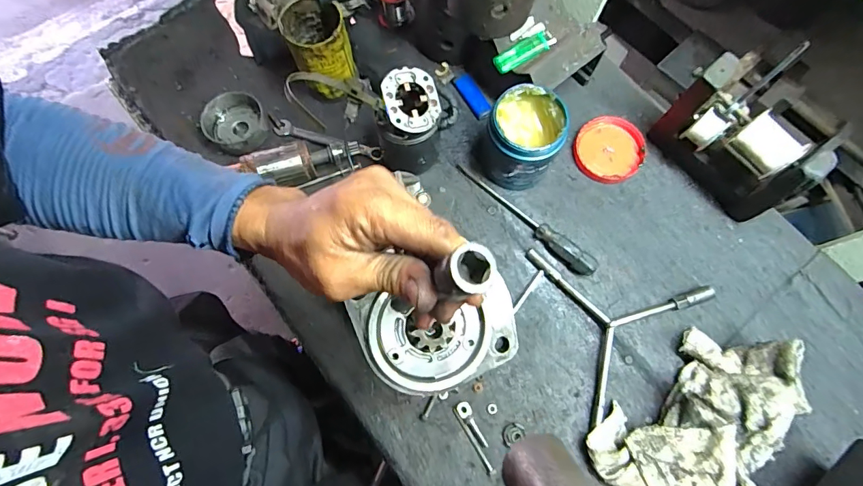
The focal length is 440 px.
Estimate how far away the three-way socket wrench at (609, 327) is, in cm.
52.5
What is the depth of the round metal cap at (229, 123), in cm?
58.4
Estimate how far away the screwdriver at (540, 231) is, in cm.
55.3
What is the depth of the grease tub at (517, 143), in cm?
53.9
